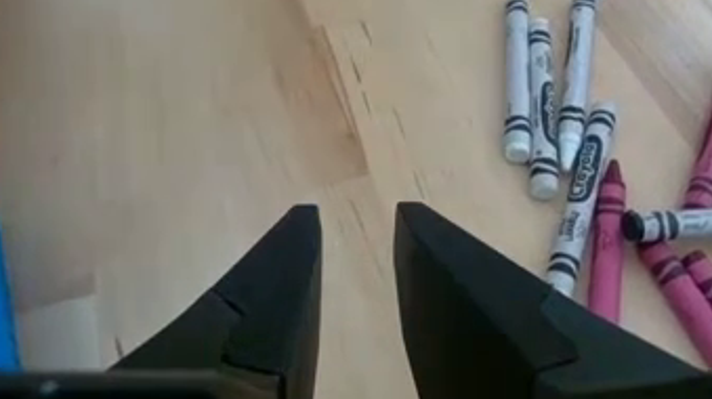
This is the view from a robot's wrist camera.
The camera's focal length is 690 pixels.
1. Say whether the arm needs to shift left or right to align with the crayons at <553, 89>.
right
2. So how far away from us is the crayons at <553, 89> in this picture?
25 centimeters
